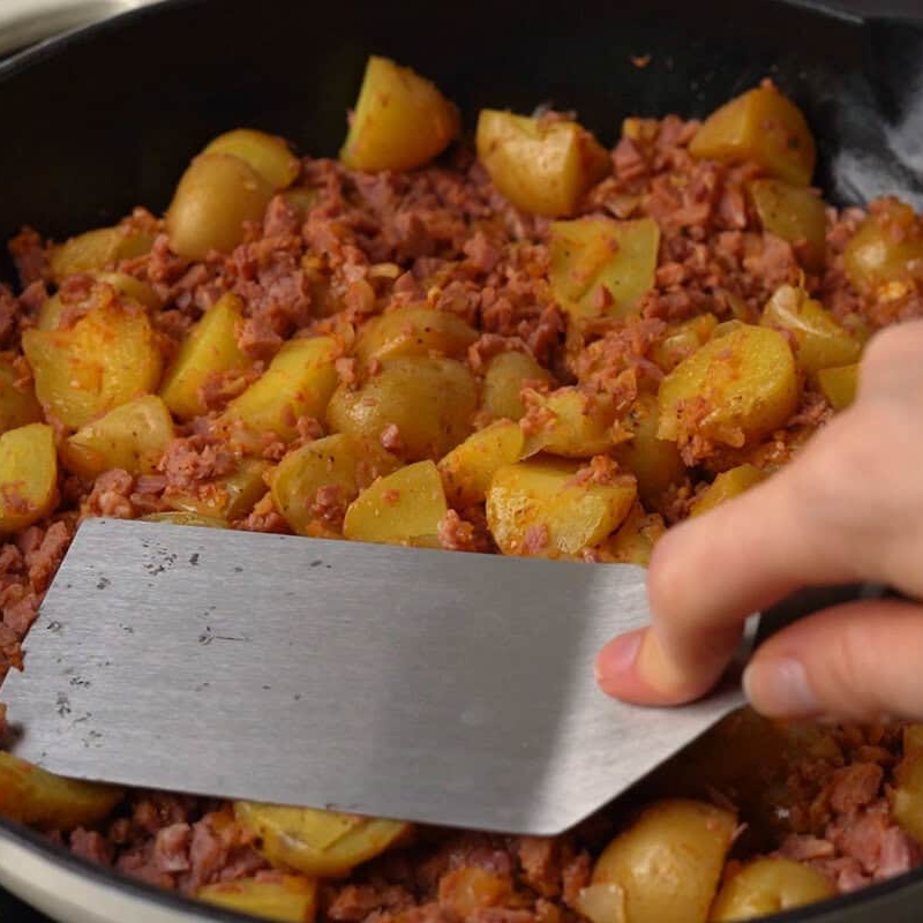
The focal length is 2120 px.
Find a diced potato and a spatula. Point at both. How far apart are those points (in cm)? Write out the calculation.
Diced potato: at (319, 838), depth ≈ 42.3 cm
Spatula: at (338, 678), depth ≈ 44.2 cm
Difference across the image ≈ 3.0 cm
Depth difference = 44.2 − 42.3 = 1.9 cm
Distance = √(difference across the image² + depth difference²) = √(3.0² + 1.9²) = 3.6 cm
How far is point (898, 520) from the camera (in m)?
0.332
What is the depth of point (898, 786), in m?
0.433
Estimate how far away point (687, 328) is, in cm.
52.5
